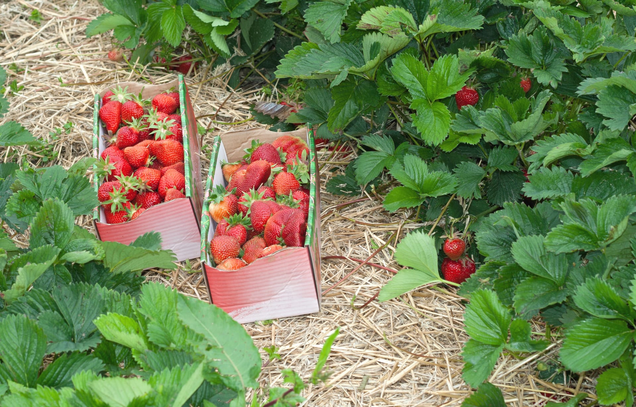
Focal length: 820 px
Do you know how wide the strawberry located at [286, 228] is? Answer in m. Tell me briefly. Probably around 0.042 m.
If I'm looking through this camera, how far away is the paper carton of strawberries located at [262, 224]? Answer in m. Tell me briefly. Looks like 0.937 m.
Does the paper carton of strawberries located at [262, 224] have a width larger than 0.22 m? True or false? false
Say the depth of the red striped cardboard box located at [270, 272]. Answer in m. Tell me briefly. The camera is 0.871 m from the red striped cardboard box located at [270, 272].
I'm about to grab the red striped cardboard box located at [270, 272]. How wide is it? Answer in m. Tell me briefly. That'd be about 0.129 m.
